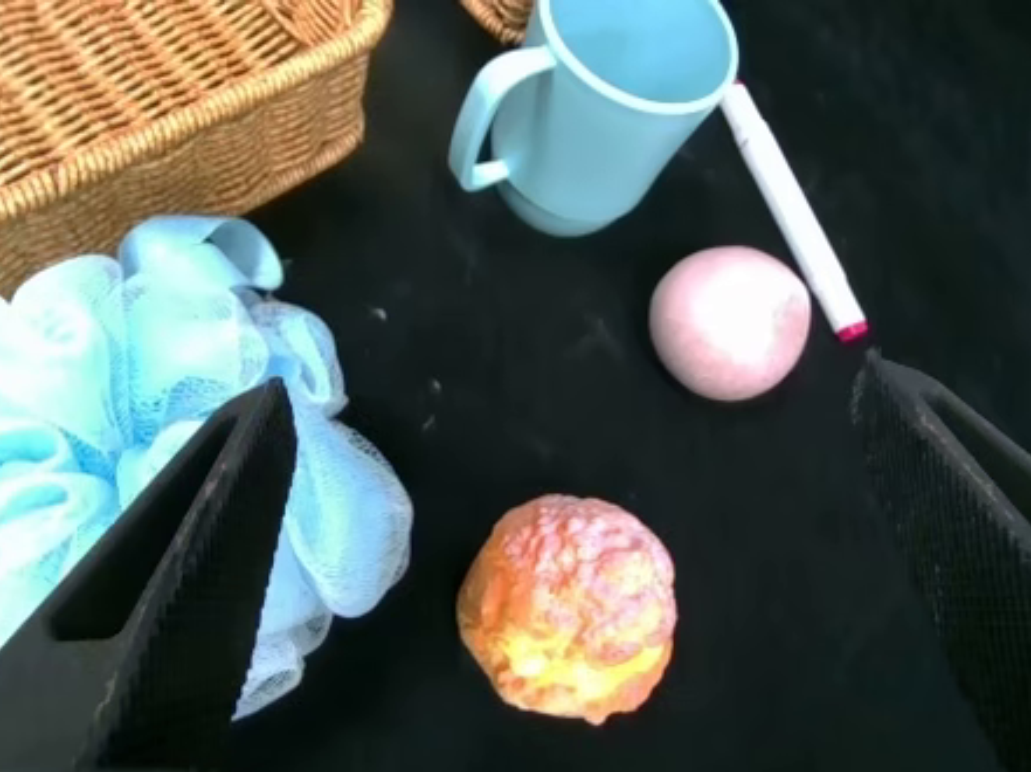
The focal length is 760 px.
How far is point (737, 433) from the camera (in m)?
0.334
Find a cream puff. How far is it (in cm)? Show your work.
Pixel: (566, 602)
Endpoints: (547, 714), (590, 499)
Size in pixels = √((590 - 547)² + (714 - 499)²) = 219 px
True size ≈ 7.3 cm
Distance from the camera = focal length · true size / size in pixels = 760 · 7.3 / 219 = 25.3 cm
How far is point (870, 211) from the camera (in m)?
0.414
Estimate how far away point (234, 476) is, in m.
0.097
